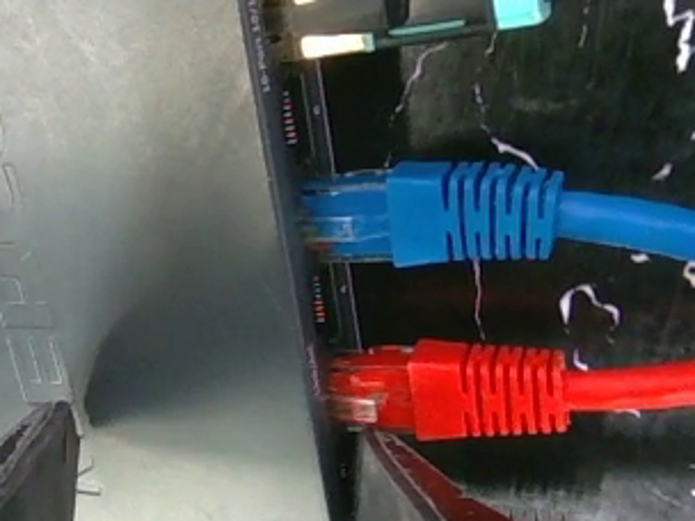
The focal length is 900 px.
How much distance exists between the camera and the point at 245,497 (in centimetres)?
14.2

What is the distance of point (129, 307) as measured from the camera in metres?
0.136

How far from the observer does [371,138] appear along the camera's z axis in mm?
141

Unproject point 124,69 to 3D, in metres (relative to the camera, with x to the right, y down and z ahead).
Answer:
(-0.031, -0.026, 0.122)

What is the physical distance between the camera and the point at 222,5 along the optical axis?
11.5 centimetres

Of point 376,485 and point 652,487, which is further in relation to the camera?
point 652,487

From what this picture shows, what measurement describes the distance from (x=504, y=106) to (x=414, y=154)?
15mm

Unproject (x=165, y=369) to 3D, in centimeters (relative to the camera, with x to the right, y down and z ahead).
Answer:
(-2.9, 1.7, 13.8)

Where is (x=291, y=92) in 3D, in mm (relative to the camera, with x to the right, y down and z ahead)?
(-8, -23, 128)

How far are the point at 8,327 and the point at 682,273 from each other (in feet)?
0.346

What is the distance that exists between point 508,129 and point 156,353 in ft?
0.203

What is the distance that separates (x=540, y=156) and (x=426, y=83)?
0.019 meters

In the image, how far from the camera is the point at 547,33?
12.9cm

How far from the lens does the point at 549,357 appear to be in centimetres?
13.4

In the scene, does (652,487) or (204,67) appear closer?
(204,67)

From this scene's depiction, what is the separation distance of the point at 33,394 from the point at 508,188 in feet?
0.283

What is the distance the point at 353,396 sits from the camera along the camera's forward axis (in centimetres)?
13.8

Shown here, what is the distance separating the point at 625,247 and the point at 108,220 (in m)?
0.075

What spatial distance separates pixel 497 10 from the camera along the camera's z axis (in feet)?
0.401

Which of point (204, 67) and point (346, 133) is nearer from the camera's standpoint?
point (204, 67)

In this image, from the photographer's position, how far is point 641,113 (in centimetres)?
12.9
